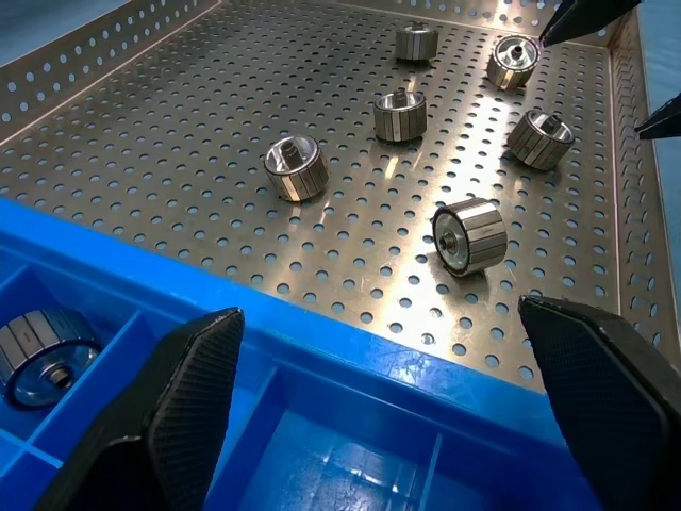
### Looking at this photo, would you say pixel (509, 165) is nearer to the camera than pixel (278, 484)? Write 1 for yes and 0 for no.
0

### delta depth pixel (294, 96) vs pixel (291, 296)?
Roughly 13.6 centimetres.

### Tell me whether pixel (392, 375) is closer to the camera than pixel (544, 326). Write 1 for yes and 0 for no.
0

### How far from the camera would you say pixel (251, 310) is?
13.7 centimetres from the camera.

